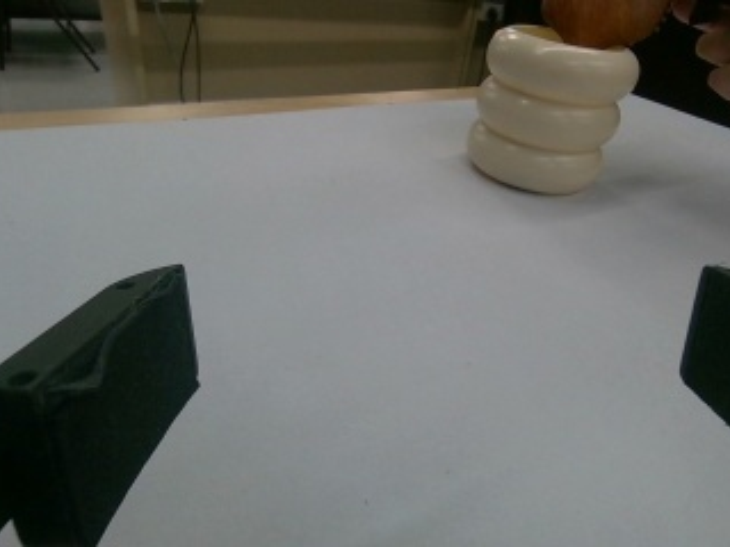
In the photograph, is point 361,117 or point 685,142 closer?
point 361,117

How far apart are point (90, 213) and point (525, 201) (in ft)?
0.899

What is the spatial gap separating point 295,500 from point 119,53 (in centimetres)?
175.2

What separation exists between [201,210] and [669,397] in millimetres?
256

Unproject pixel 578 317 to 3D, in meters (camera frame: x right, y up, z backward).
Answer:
(0.107, -0.022, -0.244)

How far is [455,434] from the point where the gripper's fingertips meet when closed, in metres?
0.092

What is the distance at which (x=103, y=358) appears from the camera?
0.065m

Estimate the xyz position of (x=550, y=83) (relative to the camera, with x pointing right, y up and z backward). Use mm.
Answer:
(120, 123, -314)

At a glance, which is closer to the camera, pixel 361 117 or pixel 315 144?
pixel 315 144

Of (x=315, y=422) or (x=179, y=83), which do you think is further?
(x=179, y=83)

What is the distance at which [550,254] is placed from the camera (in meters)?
0.293

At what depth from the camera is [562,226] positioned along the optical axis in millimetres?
324

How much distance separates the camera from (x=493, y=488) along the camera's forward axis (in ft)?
0.538

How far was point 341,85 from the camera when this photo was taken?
1.732 metres

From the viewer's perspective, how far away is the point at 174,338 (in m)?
0.082

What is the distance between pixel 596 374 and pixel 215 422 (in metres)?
0.158

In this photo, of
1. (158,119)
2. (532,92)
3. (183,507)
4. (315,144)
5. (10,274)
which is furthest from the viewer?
(158,119)

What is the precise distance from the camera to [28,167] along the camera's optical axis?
1.023ft

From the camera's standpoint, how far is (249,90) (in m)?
1.588

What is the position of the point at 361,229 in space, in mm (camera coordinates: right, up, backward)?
(-2, 26, -293)

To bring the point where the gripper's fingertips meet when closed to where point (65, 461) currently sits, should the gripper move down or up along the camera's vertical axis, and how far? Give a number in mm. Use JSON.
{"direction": "down", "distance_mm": 20}

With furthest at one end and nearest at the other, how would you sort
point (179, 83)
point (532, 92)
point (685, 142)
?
point (179, 83)
point (685, 142)
point (532, 92)

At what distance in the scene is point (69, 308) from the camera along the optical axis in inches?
8.34

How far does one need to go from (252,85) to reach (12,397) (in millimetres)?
1675

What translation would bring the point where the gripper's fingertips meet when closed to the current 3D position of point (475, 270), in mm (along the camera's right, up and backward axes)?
(46, 4, -159)

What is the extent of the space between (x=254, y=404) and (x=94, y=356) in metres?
0.123

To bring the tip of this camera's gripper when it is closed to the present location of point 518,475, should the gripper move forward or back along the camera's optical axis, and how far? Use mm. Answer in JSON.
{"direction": "forward", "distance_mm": 58}
